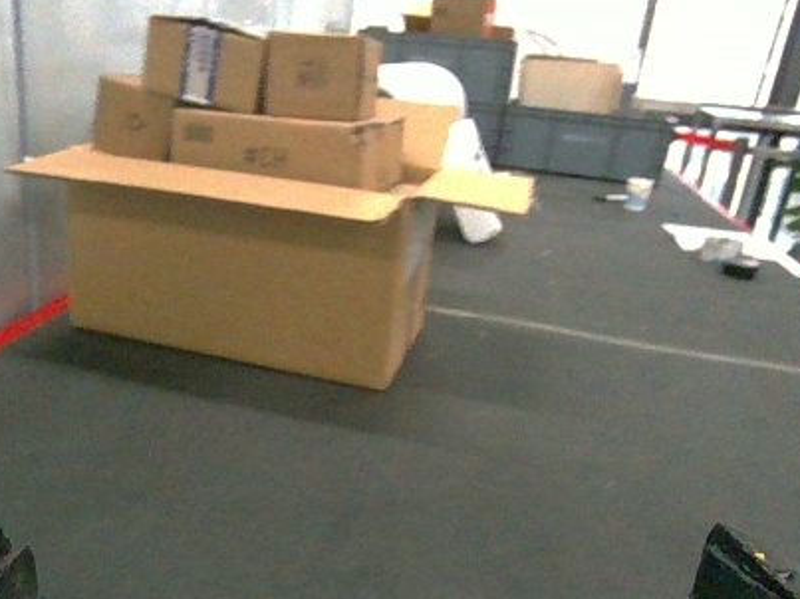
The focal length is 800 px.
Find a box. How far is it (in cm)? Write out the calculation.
Pixel: (320, 74)
Opposite edges: (268, 72), (373, 79)
Apparent span = √((373 - 268)² + (79 - 72)²) = 105 px
True span ≈ 12.8 cm
Depth = focal length × true span / apparent span = 800 × 12.8 / 105 = 97.5 cm
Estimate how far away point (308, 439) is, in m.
0.895
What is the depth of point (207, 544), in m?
0.705
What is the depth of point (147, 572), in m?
0.664
